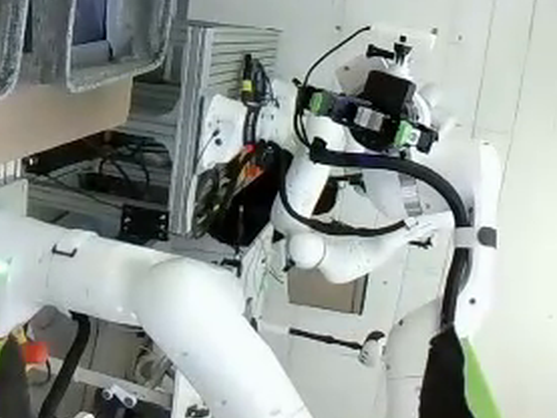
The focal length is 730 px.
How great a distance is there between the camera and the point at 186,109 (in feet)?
6.315

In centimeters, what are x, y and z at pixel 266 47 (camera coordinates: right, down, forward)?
(-3.8, -58.2, 258.5)

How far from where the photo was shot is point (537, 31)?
3265mm

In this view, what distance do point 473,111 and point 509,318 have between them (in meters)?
1.066

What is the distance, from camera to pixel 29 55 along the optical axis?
0.732 meters

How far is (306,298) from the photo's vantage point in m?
3.517

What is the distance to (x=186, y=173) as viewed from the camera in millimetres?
1989

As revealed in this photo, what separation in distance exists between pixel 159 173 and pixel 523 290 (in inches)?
81.23

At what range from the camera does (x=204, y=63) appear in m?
1.918

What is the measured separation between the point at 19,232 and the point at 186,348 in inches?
11.54

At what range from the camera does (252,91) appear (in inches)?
91.00

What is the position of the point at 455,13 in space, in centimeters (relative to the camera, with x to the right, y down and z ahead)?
(86.4, -92.3, 334.0)

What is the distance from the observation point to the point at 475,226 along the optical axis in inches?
34.92

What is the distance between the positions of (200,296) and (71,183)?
5.114ft

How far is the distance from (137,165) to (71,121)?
1.536 m

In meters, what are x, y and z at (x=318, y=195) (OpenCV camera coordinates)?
(0.109, -0.034, 1.946)

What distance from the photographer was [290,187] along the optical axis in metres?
1.957
